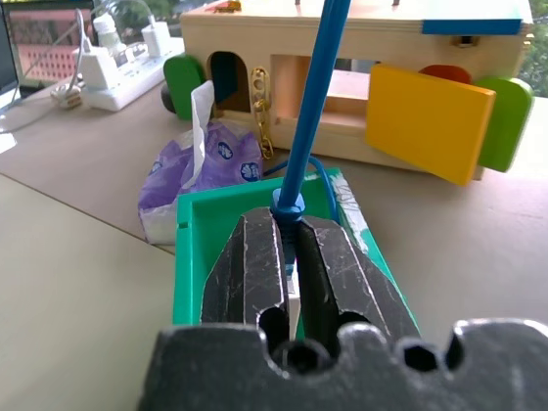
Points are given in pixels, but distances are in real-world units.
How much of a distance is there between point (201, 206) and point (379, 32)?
206 millimetres

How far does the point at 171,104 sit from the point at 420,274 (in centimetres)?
37.5

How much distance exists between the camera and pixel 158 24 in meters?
0.635

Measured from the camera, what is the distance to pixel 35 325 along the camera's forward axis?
292 millimetres

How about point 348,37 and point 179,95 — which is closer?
point 348,37

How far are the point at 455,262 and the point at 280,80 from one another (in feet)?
0.772

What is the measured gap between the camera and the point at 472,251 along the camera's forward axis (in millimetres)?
311

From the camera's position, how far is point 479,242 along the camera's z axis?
1.043 ft

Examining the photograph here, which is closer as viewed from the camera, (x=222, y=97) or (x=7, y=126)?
(x=222, y=97)

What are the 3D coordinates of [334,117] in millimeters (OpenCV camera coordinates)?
(64, -93, 412)

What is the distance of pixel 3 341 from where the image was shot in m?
0.283

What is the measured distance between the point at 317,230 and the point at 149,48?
652 millimetres

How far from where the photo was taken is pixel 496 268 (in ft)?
0.970

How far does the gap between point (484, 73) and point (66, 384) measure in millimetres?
386

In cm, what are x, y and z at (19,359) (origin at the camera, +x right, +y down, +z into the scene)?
(-18.9, 11.5, 27.0)

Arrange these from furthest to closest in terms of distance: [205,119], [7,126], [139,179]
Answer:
[7,126], [139,179], [205,119]

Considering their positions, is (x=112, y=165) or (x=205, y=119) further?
(x=112, y=165)

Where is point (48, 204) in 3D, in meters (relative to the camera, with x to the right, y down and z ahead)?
(-0.250, -0.002, 0.412)

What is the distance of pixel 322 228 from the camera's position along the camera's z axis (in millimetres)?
91

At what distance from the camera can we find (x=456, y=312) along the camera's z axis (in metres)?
0.268

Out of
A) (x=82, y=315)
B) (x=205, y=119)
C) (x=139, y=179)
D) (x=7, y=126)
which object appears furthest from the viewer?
(x=7, y=126)

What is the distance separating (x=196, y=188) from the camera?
320 millimetres

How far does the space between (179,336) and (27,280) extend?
1.129 ft
